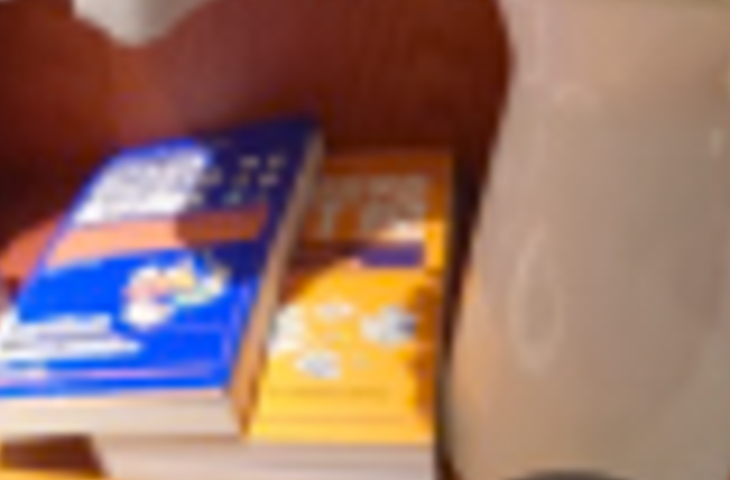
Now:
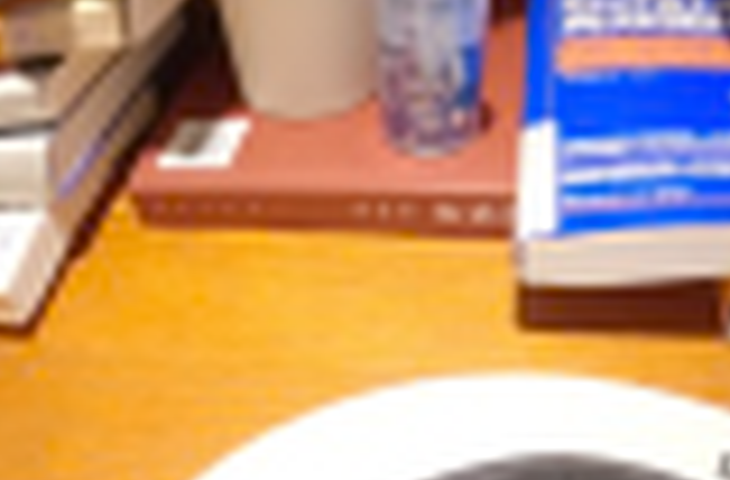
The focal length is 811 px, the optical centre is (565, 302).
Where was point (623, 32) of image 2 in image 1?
[110, 219]
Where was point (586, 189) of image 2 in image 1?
[1, 366]
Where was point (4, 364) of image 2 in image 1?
out of view
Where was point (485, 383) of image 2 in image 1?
out of view
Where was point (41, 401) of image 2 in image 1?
out of view
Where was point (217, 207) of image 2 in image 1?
out of view
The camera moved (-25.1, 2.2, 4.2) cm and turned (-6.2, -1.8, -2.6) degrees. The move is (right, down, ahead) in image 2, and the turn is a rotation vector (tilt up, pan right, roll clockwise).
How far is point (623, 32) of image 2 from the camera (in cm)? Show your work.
Match in image 1: (110, 219)
Lens distortion: too large to triangulate
Depth by eye ≈ 33.5 cm
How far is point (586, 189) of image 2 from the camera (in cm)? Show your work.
Match in image 1: (1, 366)
Lens distortion: too large to triangulate
Depth by eye ≈ 26.3 cm
